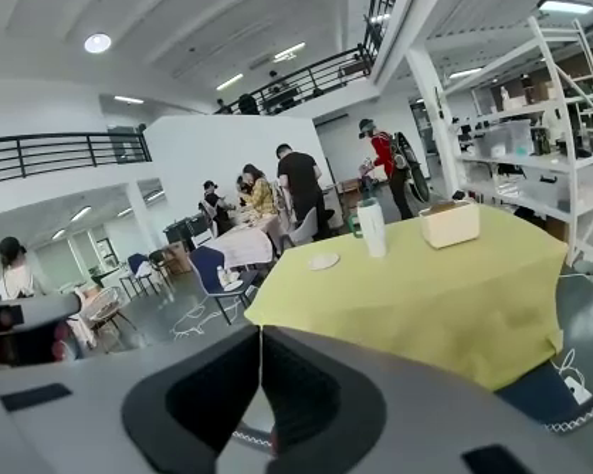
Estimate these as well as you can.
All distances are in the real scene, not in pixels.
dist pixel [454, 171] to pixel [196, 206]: 494 cm
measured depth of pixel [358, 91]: 451 cm
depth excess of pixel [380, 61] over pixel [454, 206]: 243 cm
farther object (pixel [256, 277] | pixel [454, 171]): pixel [454, 171]
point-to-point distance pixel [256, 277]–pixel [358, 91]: 505 cm
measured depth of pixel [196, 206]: 451 cm
